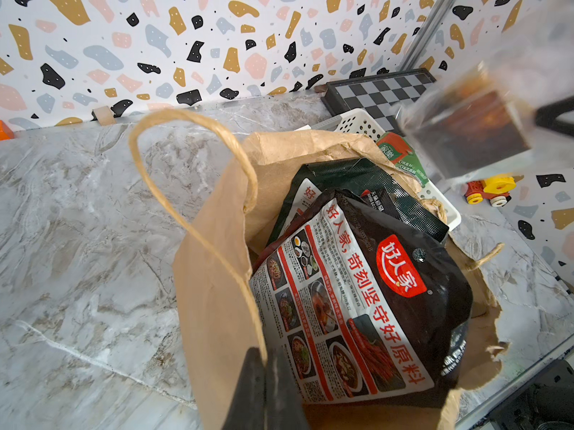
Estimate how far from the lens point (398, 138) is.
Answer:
~51.5 centimetres
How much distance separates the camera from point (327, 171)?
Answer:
~24.5 centimetres
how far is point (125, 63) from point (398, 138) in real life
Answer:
~55.6 centimetres
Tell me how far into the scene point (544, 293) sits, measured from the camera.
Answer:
~53.9 centimetres
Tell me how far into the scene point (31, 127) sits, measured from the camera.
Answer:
~45.4 centimetres
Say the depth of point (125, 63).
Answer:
~45.5 centimetres
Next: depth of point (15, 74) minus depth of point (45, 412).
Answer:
~11.5 centimetres
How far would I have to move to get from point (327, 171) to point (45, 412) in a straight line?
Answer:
~44.0 centimetres
